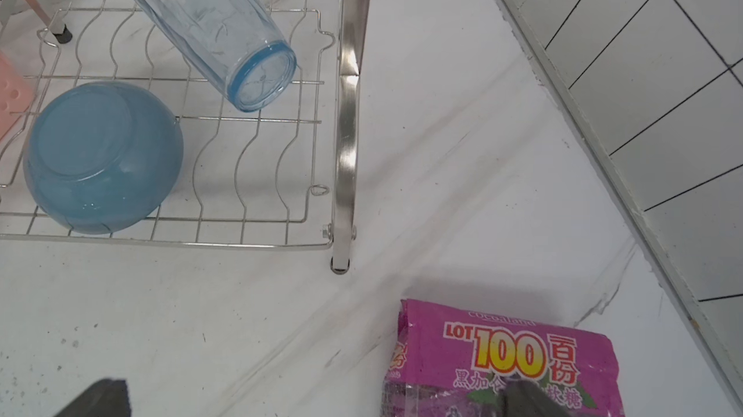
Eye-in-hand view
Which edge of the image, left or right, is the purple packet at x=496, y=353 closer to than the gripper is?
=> right
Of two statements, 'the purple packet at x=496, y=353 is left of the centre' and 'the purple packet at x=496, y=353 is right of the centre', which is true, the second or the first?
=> the second
